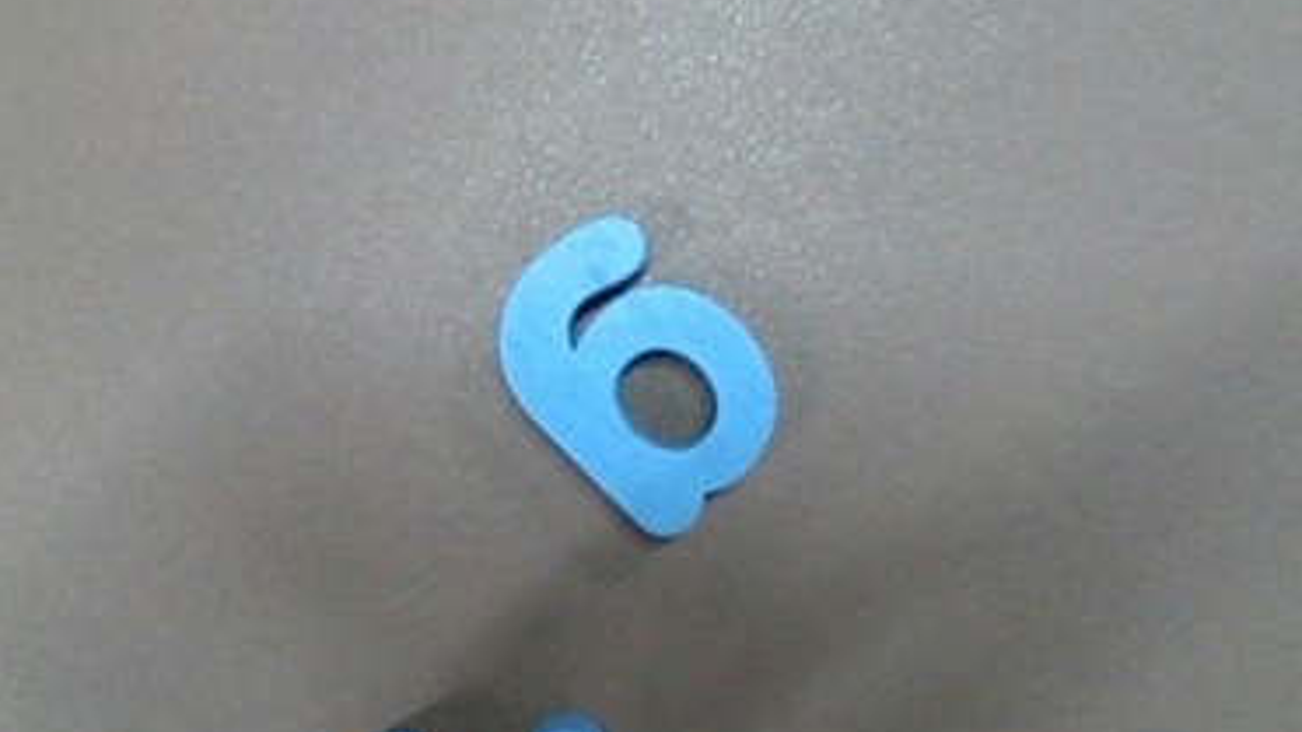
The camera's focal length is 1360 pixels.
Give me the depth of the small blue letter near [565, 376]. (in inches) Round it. 6 in
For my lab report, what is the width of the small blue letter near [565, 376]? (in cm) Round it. 2 cm
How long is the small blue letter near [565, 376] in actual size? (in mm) 32 mm
